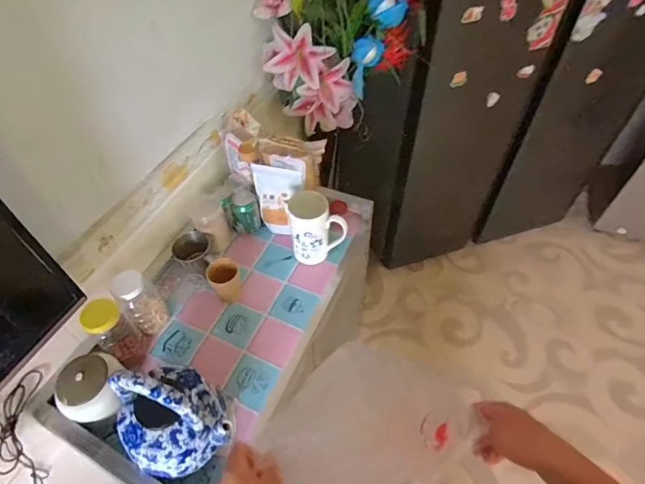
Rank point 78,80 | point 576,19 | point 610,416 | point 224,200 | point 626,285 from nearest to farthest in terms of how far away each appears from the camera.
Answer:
point 78,80 < point 224,200 < point 576,19 < point 610,416 < point 626,285

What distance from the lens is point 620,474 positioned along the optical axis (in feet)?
4.289

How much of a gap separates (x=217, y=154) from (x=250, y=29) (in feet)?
1.112

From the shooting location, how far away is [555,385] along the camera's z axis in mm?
1483

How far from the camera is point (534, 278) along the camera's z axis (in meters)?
1.762

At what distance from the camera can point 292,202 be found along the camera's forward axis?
851 millimetres

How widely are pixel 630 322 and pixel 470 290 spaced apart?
61.0cm

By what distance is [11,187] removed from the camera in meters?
0.577

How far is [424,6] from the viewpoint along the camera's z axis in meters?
0.978

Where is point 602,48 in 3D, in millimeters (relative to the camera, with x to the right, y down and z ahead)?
(925, -644, 1383)

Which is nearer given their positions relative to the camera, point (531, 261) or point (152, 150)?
point (152, 150)

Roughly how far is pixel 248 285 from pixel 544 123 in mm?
1432

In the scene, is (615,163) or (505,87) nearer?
(505,87)

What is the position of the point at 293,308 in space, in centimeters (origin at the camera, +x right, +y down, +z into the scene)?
(-7.1, 15.4, 88.5)

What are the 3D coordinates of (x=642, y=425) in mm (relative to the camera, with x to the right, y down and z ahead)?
(1051, 607, 1385)

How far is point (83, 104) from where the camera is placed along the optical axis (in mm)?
706

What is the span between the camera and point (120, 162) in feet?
2.574

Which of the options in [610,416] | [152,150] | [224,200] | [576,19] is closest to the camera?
[152,150]

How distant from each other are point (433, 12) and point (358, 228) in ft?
1.873

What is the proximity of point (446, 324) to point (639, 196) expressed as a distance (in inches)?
43.33

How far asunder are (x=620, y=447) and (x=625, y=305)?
23.28 inches

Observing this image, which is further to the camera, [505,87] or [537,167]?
[537,167]

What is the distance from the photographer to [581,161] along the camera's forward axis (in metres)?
1.792
